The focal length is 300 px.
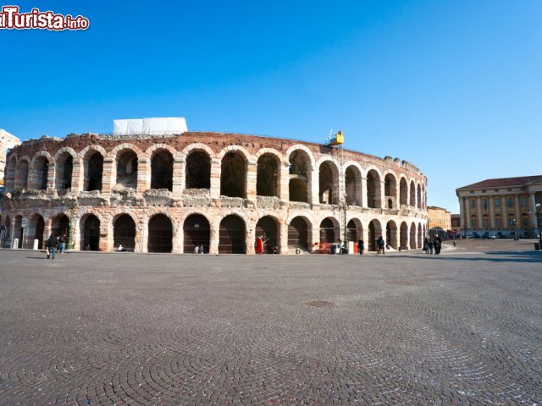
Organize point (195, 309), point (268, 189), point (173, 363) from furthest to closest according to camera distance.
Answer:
point (268, 189)
point (195, 309)
point (173, 363)

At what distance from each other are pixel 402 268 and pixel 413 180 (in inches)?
989

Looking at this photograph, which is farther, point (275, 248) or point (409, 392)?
point (275, 248)

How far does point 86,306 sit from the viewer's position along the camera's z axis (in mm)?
6234

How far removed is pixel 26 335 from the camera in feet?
14.8

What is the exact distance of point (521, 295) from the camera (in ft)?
26.2

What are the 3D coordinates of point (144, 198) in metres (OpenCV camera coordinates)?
(-10.07, -0.38, 23.36)

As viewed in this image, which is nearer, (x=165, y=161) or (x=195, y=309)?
(x=195, y=309)

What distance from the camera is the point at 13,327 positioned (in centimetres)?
484

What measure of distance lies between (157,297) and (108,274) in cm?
488

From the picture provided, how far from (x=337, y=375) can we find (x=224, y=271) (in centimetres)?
947

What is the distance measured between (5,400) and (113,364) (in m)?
1.00

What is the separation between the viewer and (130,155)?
2626 centimetres

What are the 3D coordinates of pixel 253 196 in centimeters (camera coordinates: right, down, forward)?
(-144, -53, 2412)

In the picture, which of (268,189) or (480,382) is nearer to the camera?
(480,382)

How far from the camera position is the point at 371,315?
19.2 feet

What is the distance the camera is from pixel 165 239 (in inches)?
947

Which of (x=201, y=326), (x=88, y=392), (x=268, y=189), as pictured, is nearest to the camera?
(x=88, y=392)

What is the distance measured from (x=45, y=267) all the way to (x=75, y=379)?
39.5 feet

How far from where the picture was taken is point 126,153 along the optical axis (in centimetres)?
2573

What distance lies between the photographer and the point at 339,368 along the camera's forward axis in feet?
11.7

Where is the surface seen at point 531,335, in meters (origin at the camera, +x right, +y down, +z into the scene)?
(4.19, 2.13, 4.84)

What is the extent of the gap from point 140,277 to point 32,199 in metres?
22.0
